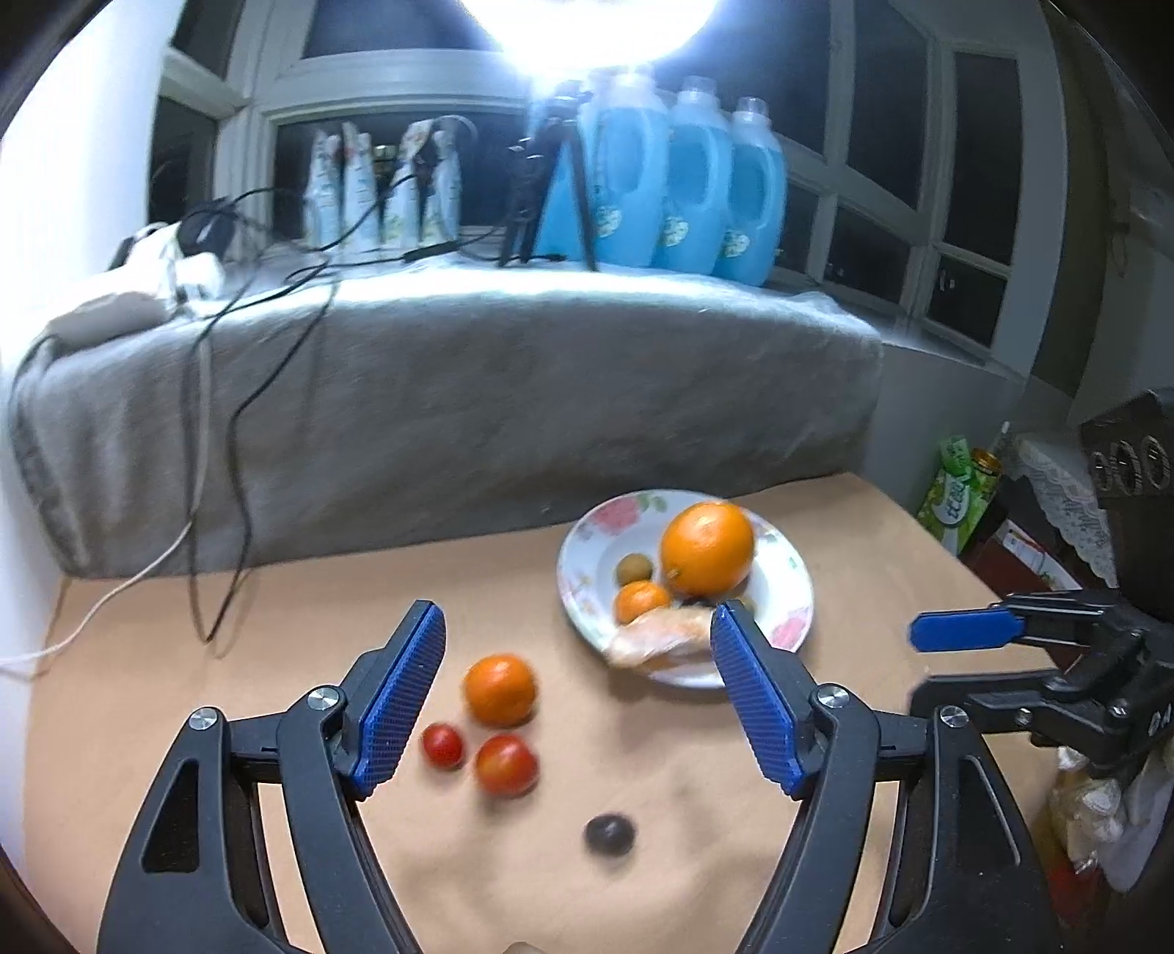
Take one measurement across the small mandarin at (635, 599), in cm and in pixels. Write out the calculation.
Real span ≈ 3.3 cm
Endpoints: (614, 609), (662, 588)
Span in the image = √((662 − 614)² + (609 − 588)²) = 52 px
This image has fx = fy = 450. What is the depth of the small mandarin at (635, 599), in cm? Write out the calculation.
Depth = focal length × real span / span in the image = 450 × 3.3 / 52 = 28.6 cm
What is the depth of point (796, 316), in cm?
34.9
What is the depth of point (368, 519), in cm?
30.7
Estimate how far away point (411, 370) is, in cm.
25.8
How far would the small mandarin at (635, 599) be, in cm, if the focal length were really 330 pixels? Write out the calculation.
Depth = focal length × real span / span in the image = 330 × 3.3 / 52 = 20.9 cm
